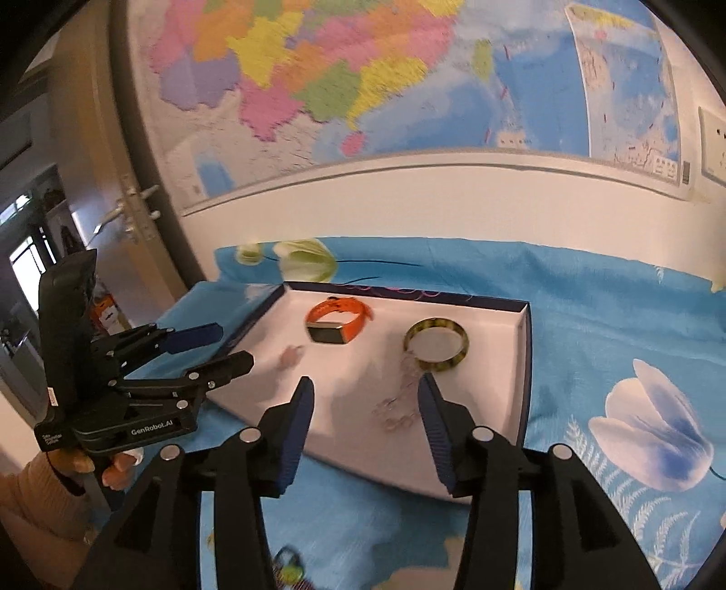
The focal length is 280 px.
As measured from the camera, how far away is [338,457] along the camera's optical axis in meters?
0.19

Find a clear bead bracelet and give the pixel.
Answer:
(402, 400)

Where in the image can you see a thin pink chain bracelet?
[290,356]

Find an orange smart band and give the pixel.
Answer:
(338, 320)

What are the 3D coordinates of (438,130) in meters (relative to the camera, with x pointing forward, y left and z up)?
(0.248, -0.080, 0.200)

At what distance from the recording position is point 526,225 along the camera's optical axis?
0.890 feet

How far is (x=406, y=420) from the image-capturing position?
0.672 ft

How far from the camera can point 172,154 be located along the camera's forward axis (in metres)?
0.44

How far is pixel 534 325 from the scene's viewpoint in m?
0.24

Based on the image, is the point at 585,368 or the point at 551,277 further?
the point at 551,277

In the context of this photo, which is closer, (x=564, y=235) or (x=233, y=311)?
(x=564, y=235)

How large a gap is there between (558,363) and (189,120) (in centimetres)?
67.5

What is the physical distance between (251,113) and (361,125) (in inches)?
7.39

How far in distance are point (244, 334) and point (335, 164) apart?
0.25 metres

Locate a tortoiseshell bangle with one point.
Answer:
[436,344]

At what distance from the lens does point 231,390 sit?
268mm

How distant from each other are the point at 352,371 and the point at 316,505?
0.13 meters

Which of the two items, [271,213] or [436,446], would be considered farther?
[271,213]

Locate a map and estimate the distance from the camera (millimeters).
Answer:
[363, 81], 237 millimeters

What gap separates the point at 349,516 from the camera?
154 millimetres

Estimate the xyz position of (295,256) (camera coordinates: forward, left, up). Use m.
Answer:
(0.437, 0.112, 0.094)

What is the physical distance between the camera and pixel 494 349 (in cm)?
23.6

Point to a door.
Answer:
[132,181]
